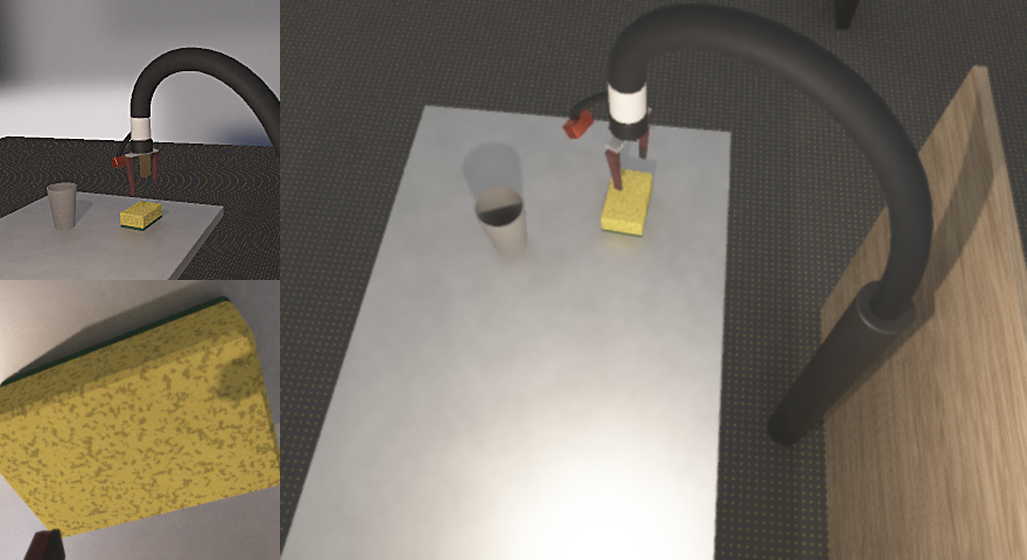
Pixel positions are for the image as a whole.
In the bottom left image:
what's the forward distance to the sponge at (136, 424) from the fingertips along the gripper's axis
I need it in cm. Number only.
3.7
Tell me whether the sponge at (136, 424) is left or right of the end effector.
left
